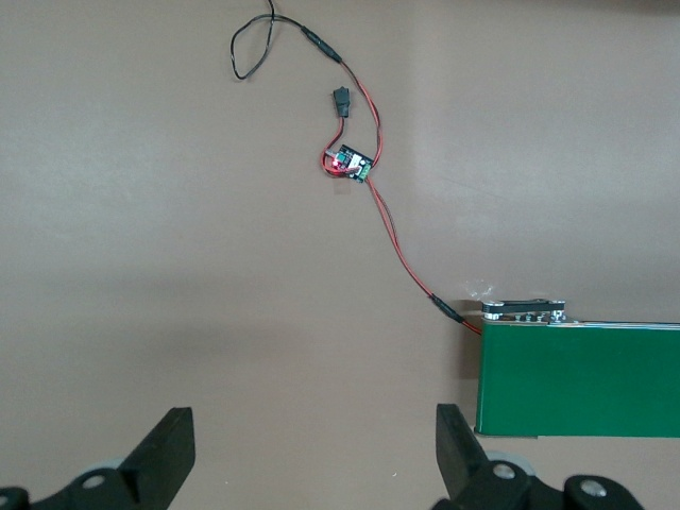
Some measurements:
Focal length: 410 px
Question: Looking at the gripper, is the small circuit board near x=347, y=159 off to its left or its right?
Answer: right

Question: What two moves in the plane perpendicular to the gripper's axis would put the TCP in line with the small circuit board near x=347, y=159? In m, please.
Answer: right by 0.016 m, up by 0.162 m

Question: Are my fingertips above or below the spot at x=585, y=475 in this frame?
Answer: above

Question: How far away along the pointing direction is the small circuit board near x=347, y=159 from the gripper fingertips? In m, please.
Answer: 0.411 m

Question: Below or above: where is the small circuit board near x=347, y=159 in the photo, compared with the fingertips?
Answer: above

